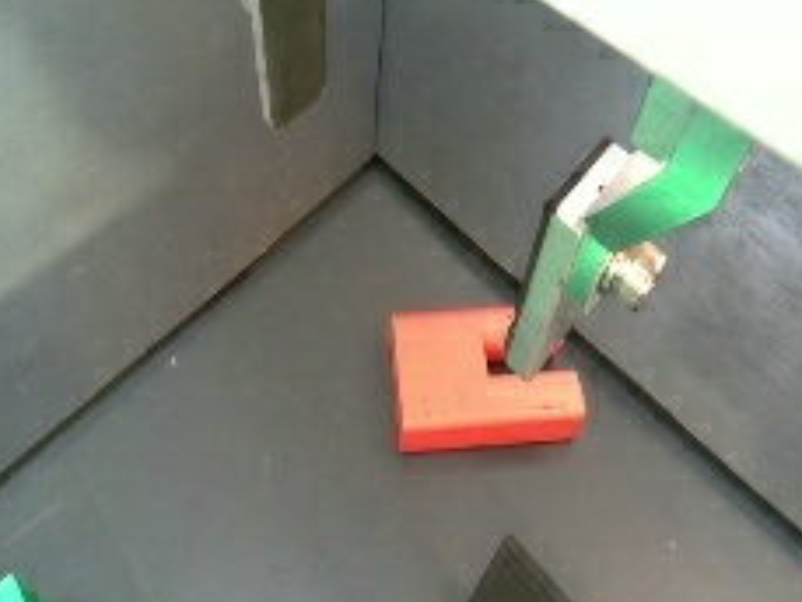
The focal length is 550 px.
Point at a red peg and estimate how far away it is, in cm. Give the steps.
Position in the image: (488, 386)
Endpoints: (392, 384), (571, 371)
Size in the image = √((571 − 392)² + (384 − 371)²) = 179 px
True size ≈ 9.9 cm
Distance from the camera = focal length × true size / size in the image = 550 × 9.9 / 179 = 30.4 cm
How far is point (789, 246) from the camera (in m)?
0.283
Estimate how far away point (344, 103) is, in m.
0.394
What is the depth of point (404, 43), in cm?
39.9
